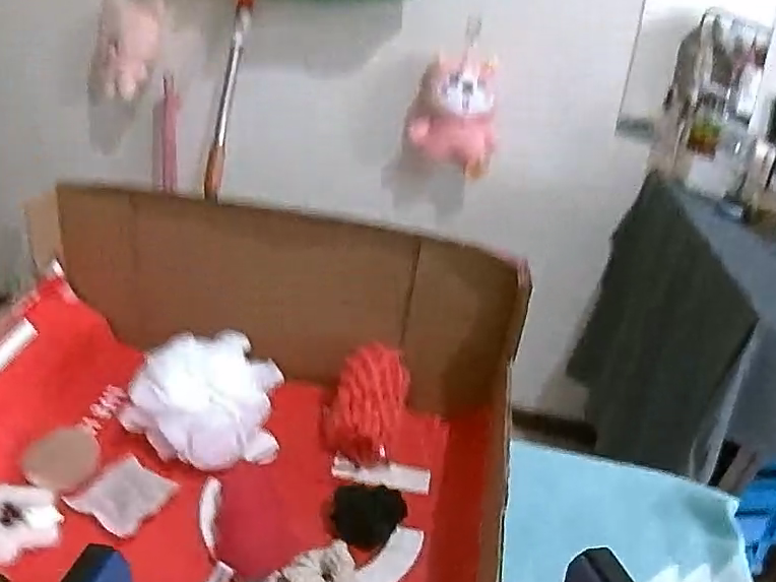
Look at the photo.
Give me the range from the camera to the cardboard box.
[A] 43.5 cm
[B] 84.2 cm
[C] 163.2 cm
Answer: [A] 43.5 cm
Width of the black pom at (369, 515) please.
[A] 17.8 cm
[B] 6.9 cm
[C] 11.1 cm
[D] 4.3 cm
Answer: [D] 4.3 cm
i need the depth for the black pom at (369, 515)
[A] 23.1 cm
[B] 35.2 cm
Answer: [B] 35.2 cm
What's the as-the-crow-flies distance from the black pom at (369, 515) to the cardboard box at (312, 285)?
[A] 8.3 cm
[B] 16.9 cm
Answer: [B] 16.9 cm
